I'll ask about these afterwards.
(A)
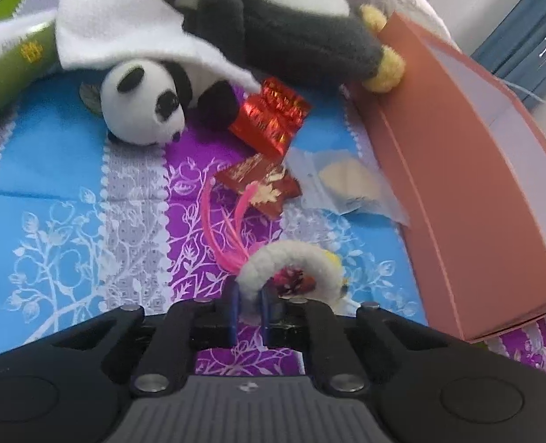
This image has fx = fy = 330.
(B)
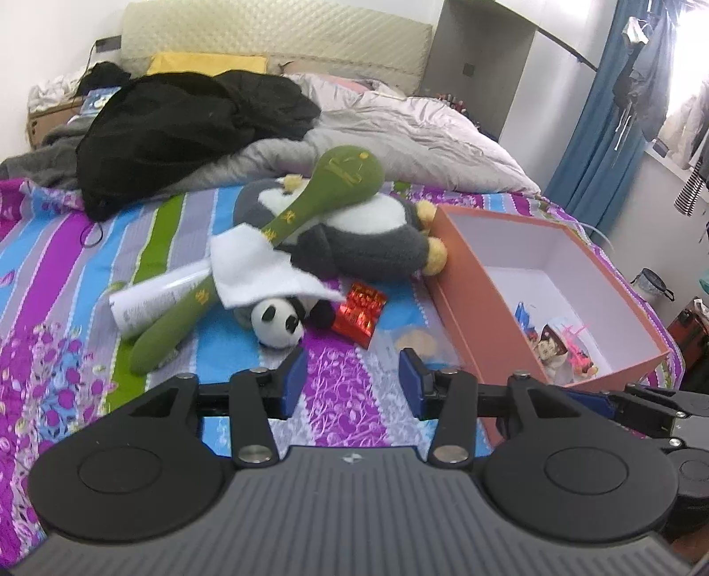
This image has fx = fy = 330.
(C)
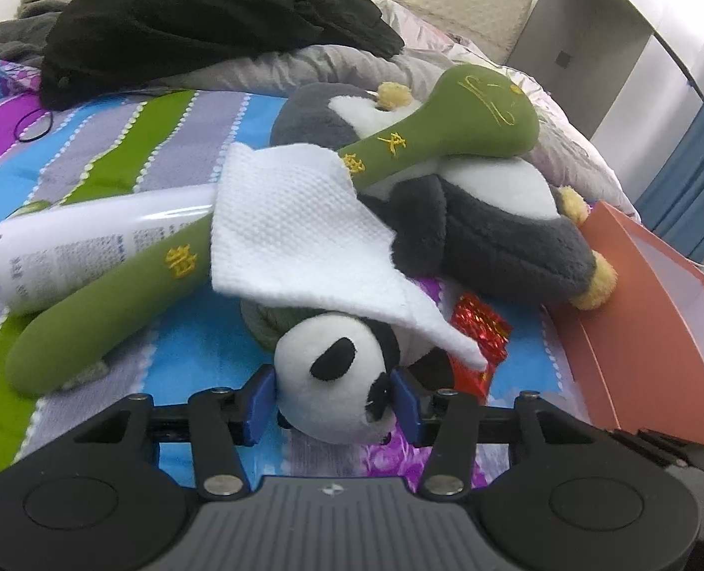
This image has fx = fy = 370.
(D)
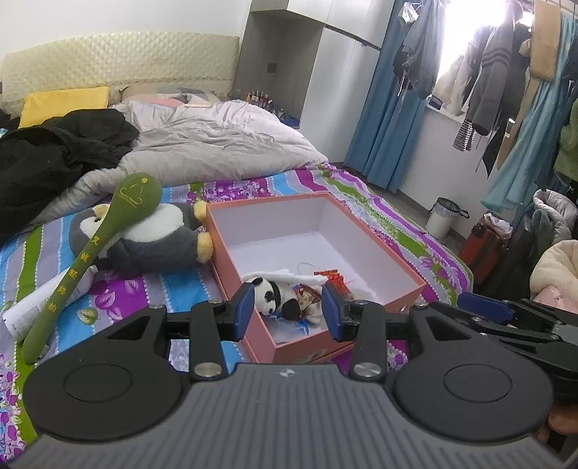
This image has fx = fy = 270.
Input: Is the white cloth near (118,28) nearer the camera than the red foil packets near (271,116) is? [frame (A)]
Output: yep
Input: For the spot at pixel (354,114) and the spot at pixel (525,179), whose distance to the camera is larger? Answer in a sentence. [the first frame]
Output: Seen from the camera, of the spot at pixel (354,114) and the spot at pixel (525,179) the further one is the spot at pixel (525,179).
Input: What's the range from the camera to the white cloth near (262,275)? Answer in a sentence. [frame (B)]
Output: Relative to the camera, the white cloth near (262,275) sits at a depth of 390mm.
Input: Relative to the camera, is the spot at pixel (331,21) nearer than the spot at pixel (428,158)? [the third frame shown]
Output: nope
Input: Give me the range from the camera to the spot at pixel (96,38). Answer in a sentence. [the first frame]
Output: The scene depth at the spot at pixel (96,38) is 176mm.
